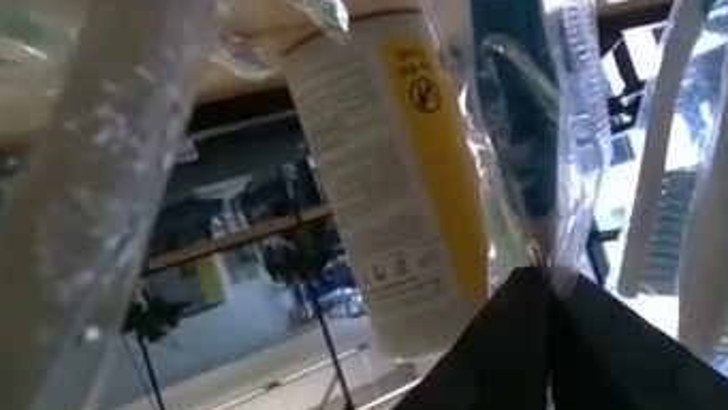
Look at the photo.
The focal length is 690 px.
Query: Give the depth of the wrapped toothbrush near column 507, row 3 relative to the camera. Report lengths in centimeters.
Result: 9.1 cm
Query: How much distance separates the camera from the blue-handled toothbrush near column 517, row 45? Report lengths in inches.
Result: 3.6 in
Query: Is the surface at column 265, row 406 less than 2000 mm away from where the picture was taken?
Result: no
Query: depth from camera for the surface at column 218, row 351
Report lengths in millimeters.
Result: 3661 mm
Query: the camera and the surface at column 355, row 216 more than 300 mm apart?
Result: yes
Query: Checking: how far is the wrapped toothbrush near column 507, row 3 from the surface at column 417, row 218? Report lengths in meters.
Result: 0.338 m
